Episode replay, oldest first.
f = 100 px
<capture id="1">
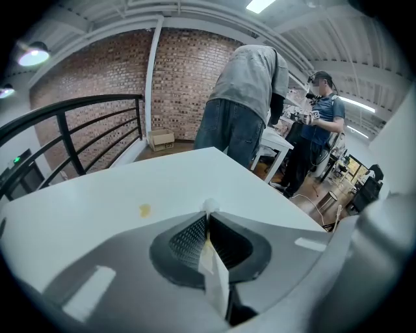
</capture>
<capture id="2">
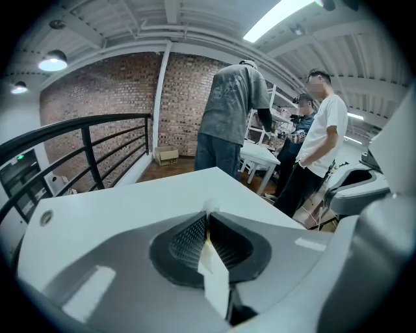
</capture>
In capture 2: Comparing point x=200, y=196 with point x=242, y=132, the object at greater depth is point x=242, y=132.
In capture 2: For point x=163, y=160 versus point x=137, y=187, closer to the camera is point x=137, y=187.
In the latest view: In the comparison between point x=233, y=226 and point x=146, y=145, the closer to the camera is point x=233, y=226.
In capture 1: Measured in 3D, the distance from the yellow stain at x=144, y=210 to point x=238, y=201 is 6 in.
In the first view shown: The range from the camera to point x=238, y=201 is 6 in.
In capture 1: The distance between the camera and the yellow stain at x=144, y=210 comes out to 5 in.
